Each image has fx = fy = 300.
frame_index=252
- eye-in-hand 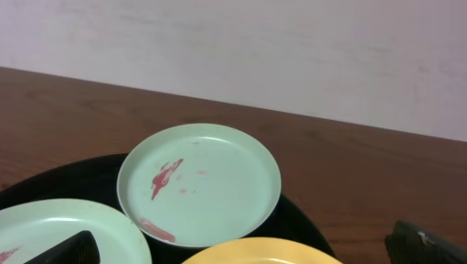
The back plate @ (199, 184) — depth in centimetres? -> around 35.6 centimeters
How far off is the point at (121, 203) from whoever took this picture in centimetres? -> around 30.6 centimeters
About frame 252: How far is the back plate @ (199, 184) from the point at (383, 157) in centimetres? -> around 32.4 centimeters
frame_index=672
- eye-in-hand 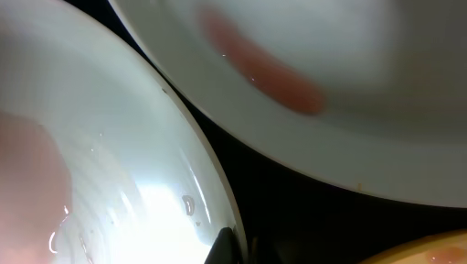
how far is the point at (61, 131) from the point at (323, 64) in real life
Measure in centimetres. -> around 8.9 centimeters
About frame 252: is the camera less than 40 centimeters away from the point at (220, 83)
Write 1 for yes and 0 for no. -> 0
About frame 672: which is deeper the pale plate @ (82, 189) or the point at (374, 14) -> the pale plate @ (82, 189)
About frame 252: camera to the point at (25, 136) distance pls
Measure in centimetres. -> around 43.1 centimeters
